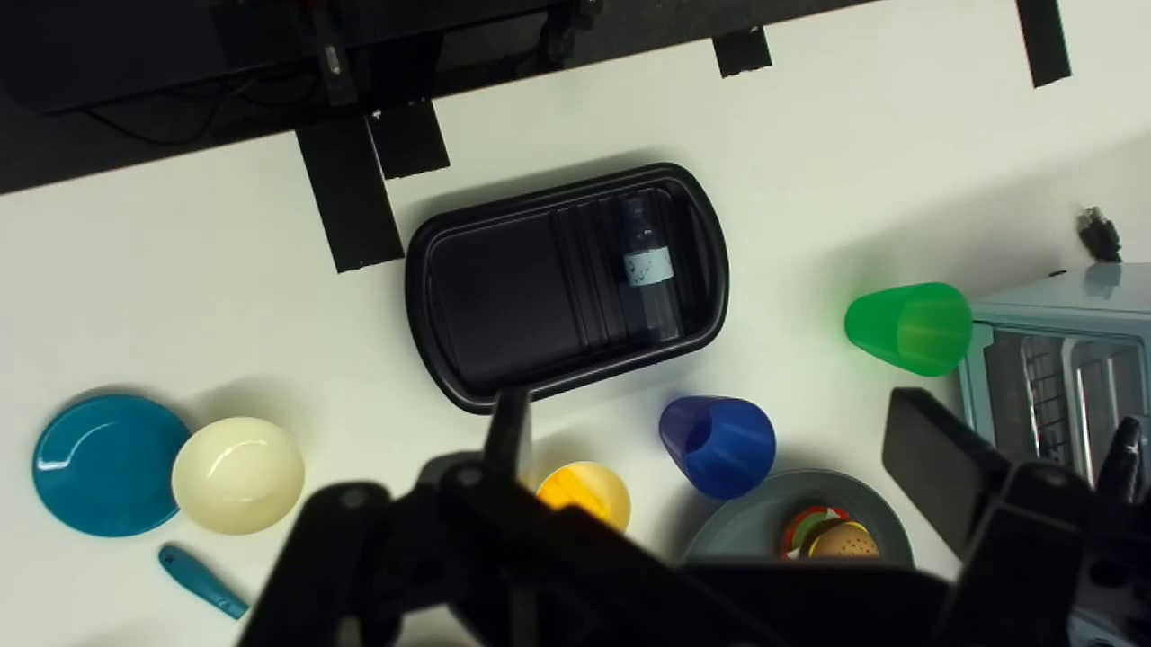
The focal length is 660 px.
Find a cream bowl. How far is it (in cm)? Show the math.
Pixel: (238, 478)
Edge pixels: (238, 417), (238, 535)
Span in pixels = 535 − 417 = 118 px
Physical span ≈ 8.2 cm
Depth = focal length × physical span / span in pixels = 660 × 8.2 / 118 = 45.9 cm
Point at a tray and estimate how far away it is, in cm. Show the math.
Pixel: (504, 301)
Edge pixels: (410, 328), (724, 241)
Span in pixels = √((724 − 410)² + (328 − 241)²) = 326 px
Physical span ≈ 25.7 cm
Depth = focal length × physical span / span in pixels = 660 × 25.7 / 326 = 52.0 cm
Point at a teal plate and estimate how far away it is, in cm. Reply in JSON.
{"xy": [112, 468], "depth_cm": 45.4}
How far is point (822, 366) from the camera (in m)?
0.606
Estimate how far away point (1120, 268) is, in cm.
62.4
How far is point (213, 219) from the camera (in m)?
0.462
